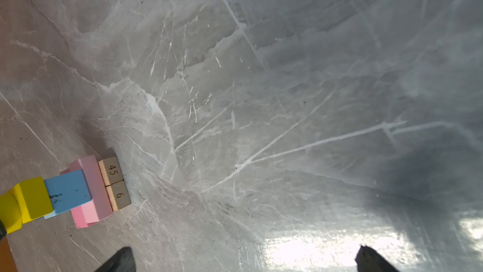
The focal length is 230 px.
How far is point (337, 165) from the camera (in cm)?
12.1
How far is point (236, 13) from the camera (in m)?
0.137
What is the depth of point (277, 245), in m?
0.149
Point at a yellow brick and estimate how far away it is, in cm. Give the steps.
Location: (28, 191)
Edge pixels: (24, 181), (39, 217)
Size in the image = sqrt((39 - 24)^2 + (217 - 181)^2) = 39 px
Real size: about 3.0 cm
Distance = focal length * real size / size in the image = 230 * 3.0 / 39 = 17.7 cm
